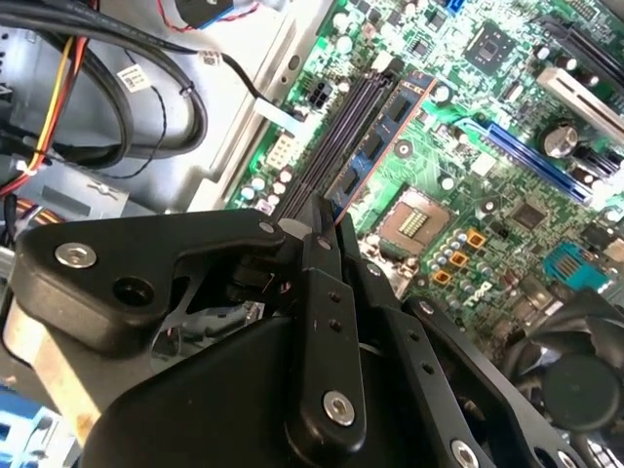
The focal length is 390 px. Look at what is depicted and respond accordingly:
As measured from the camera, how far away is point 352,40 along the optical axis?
0.215 metres

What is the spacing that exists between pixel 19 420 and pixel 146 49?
18.2 cm

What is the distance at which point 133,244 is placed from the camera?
0.079m

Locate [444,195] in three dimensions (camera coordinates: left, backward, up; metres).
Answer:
(-0.090, -0.260, 0.026)

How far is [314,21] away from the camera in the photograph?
22.0 cm

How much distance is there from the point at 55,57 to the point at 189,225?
212 millimetres

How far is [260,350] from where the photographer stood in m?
0.077

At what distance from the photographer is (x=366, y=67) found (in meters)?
0.222

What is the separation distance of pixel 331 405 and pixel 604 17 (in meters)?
0.263

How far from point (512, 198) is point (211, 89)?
0.211 meters

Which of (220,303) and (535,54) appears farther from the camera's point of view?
(535,54)

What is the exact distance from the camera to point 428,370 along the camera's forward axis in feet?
0.273

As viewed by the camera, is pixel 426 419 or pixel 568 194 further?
pixel 568 194

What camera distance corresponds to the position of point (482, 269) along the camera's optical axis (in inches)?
11.01

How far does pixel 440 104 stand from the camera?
0.763 feet

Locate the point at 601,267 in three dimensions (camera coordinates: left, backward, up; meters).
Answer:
(-0.199, -0.261, -0.023)

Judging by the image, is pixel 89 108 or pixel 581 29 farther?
pixel 89 108

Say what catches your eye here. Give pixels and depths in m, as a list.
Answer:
- ram (385,132): 0.151 m
